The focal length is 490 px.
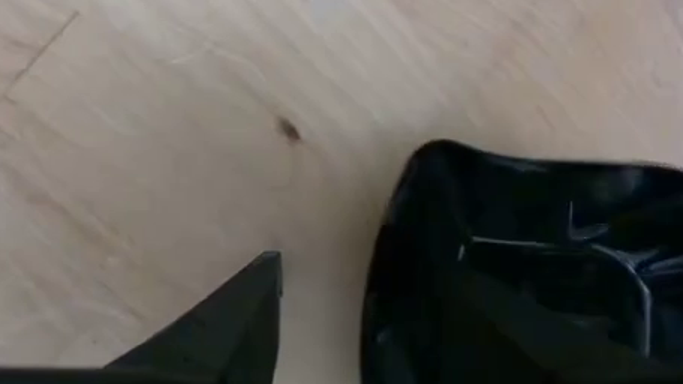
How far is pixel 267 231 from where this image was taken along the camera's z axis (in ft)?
0.344

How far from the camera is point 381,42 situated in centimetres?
10.3

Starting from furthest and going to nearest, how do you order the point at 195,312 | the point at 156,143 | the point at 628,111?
1. the point at 628,111
2. the point at 156,143
3. the point at 195,312

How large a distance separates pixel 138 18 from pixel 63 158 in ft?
0.101

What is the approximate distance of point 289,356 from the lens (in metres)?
0.112

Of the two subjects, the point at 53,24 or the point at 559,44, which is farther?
the point at 559,44

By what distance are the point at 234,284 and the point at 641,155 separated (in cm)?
10.4

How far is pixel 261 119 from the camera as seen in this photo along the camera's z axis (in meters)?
0.100

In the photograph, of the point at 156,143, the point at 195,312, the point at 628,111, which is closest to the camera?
the point at 195,312

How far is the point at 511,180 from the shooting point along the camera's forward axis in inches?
4.31

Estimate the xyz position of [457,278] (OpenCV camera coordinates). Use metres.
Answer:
(0.021, 0.016, 0.090)

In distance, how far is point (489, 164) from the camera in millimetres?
110

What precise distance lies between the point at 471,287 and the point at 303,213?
0.038m

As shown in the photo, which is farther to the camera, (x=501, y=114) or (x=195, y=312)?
(x=501, y=114)

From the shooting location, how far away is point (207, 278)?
10.3 cm

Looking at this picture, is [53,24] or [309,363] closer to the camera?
[53,24]

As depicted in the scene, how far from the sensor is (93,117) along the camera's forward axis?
9.1 centimetres

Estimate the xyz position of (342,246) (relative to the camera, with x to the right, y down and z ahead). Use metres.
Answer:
(0.000, 0.012, 0.110)

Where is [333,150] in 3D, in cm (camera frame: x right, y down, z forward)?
(-0.2, -0.9, 10.5)

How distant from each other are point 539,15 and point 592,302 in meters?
0.066

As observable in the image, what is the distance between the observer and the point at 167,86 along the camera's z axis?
93 mm

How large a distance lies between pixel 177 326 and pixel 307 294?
0.148 ft

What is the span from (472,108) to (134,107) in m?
0.073
